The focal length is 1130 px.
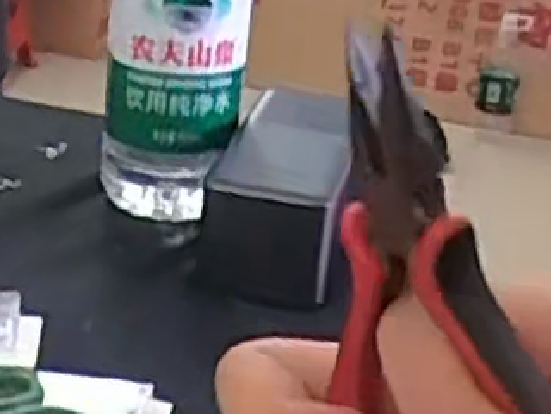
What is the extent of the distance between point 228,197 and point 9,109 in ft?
0.74

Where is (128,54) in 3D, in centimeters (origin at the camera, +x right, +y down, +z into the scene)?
(-6.5, -6.7, 49.0)

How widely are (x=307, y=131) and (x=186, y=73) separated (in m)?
0.06

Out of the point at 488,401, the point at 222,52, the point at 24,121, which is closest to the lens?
the point at 488,401

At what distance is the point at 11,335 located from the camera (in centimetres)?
37.6

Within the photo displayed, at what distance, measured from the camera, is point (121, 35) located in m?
0.49

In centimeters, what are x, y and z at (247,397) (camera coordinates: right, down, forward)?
(-0.6, 4.2, 25.4)

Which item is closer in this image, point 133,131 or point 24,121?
point 133,131

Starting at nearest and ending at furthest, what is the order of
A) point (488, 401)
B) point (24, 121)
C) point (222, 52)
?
point (488, 401) < point (222, 52) < point (24, 121)

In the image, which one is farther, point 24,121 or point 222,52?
point 24,121

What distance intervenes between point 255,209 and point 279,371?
19.2 cm

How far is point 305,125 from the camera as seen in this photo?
505mm

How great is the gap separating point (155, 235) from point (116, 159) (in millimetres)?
39

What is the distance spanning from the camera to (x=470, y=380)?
0.21 meters

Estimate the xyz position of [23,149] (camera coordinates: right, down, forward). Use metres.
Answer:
(-0.130, -0.029, 0.573)

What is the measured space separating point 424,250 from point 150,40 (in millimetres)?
294

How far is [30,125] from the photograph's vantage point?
1.988 feet

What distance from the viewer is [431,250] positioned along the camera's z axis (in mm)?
208

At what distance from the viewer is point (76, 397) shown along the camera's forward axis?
1.195ft

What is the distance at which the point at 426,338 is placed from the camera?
0.697 feet

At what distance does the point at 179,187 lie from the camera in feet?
1.67
